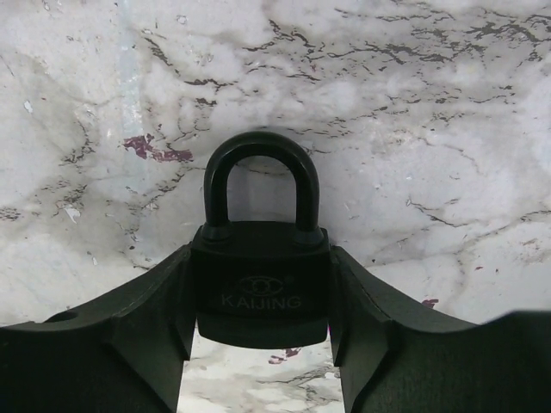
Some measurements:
> Now determine: pixel 415,169 or pixel 306,357, which is farther from the camera?
Pixel 306,357
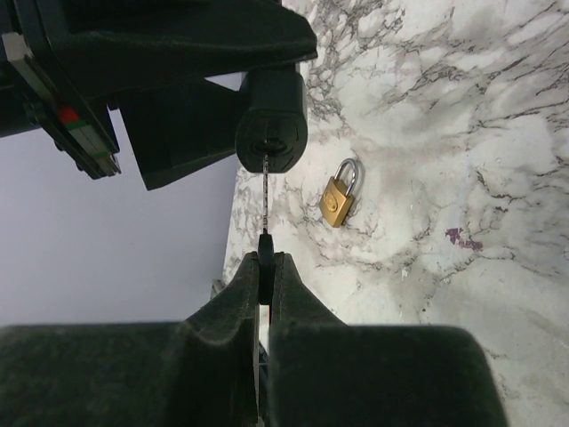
> Now determine: pixel 525,313 or pixel 463,312, which is farther from the camera?
Pixel 463,312
